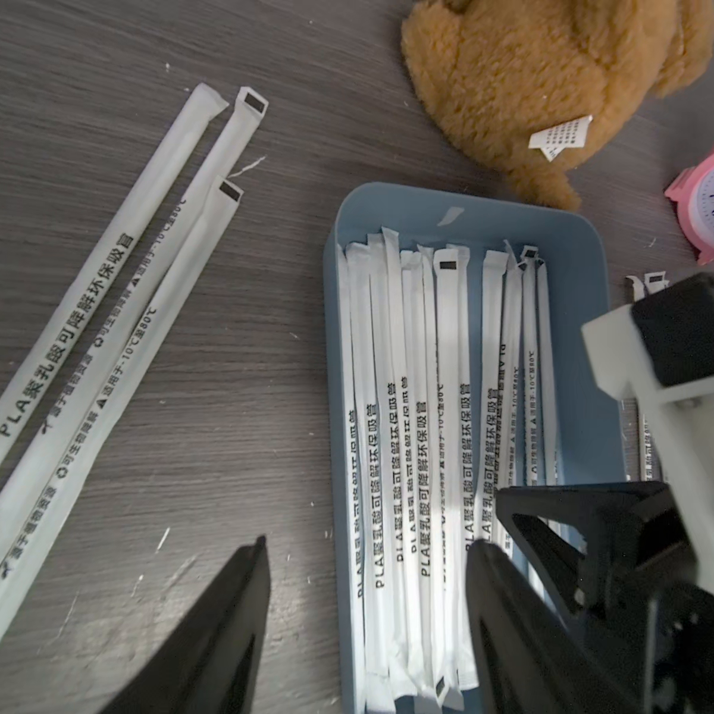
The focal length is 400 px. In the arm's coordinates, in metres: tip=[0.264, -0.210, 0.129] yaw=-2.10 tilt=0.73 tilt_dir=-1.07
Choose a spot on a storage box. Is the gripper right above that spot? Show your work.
Storage box: at (488, 215)
Where the gripper would land: (261, 484)
Offset right in the picture: about 0.120 m
Offset up in the picture: about 0.139 m
Picture right, in the arm's axes = (cos(yaw), sin(yaw)) = (cos(-2.10), sin(-2.10)) = (-0.505, -0.863)
Picture up, in the arm's axes = (-sin(yaw), cos(yaw)) = (0.863, -0.505)
Move = offset right * picture right + offset up * picture up = 0.120 * (-0.505, -0.863) + 0.139 * (0.863, -0.505) = (0.059, -0.174) m
Goal = tip + move = (0.264, -0.210) + (0.059, -0.174) = (0.323, -0.384) m
Length of the move = sqrt(0.059^2 + (-0.174)^2) = 0.184 m
Lined up (within 0.02 m)? 0.184 >= 0.02, so no
